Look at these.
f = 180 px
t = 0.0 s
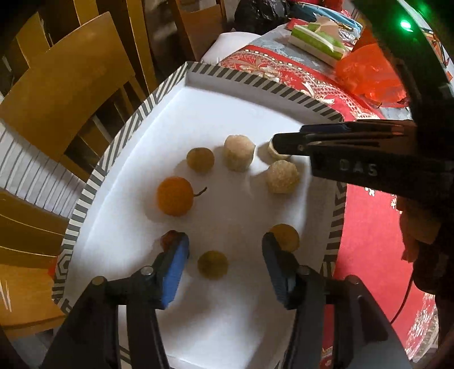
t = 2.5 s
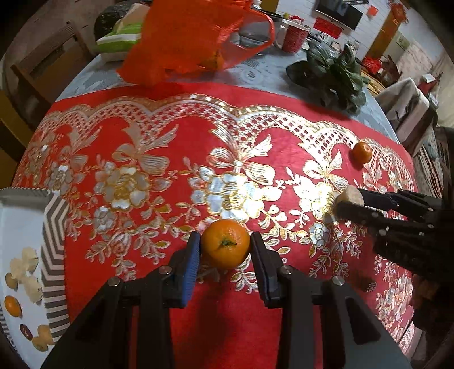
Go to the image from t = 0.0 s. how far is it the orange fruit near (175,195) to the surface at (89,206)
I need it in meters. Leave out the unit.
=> 0.092
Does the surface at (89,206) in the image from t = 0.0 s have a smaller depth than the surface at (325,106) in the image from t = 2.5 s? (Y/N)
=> Y
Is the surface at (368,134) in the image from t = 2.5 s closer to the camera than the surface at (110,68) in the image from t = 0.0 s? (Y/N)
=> Y
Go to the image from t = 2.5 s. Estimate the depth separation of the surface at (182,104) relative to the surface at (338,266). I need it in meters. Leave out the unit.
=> 0.053
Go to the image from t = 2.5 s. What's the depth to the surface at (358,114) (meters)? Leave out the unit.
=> 0.266
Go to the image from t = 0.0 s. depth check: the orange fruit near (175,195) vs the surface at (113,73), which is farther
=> surface at (113,73)
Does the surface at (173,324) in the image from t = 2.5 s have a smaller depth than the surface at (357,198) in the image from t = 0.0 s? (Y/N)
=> Y
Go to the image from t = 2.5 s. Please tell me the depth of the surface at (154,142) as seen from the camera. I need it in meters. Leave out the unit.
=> 0.173
